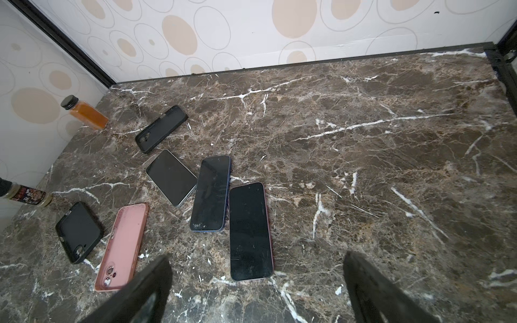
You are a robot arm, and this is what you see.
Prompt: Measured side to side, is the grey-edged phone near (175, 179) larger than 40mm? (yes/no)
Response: yes

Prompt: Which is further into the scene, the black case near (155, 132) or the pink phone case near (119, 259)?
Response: the black case

